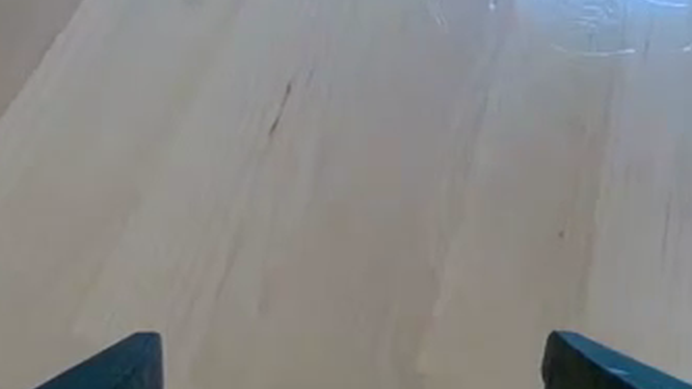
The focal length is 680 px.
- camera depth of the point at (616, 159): 10.4 in
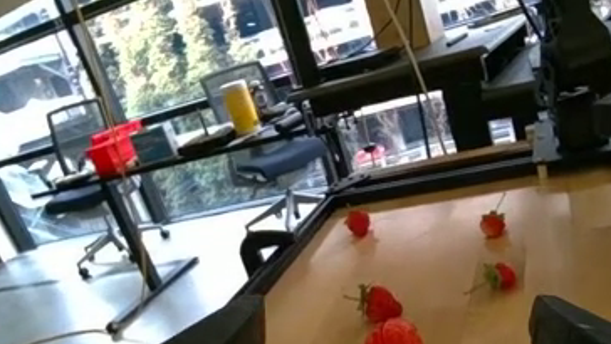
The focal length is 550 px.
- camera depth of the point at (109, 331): 101.1 in
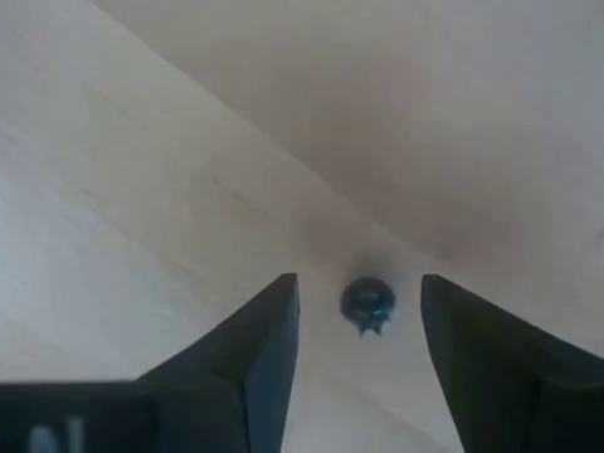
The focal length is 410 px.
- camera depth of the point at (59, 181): 4.7 in
